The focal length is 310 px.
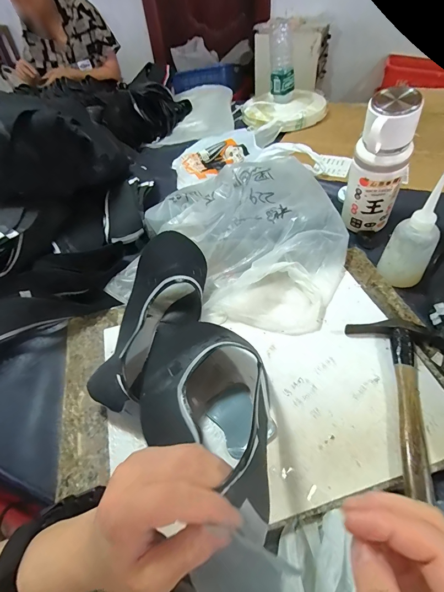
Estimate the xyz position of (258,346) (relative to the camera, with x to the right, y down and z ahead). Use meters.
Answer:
(0.049, 0.069, 0.424)

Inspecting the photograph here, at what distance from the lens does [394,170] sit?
0.46 meters

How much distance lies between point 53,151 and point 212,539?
0.55 m

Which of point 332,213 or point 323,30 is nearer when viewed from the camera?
point 332,213

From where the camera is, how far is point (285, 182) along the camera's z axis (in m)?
0.55

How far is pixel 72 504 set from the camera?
0.28 meters

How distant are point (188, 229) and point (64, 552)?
1.356 ft

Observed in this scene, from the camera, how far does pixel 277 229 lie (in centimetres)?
50.3

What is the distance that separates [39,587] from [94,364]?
247mm

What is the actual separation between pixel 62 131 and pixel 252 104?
0.63 m

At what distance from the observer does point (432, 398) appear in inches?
14.40

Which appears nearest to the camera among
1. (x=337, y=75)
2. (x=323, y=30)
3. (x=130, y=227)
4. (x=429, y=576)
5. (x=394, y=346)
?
(x=429, y=576)

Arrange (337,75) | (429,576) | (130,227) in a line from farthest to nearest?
(337,75), (130,227), (429,576)

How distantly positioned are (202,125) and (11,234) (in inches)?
26.11

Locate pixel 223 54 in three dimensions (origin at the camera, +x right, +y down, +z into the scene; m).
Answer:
(0.010, -1.706, 2.213)

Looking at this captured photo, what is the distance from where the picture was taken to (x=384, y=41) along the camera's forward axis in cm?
180.0

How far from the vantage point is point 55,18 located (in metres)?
1.20

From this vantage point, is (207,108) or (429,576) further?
(207,108)

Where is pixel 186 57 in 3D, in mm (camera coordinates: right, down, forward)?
(-233, -1559, 2051)

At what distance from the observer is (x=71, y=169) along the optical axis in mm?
522

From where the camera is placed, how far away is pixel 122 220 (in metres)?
0.60

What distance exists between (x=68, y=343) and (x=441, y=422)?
48.8 cm
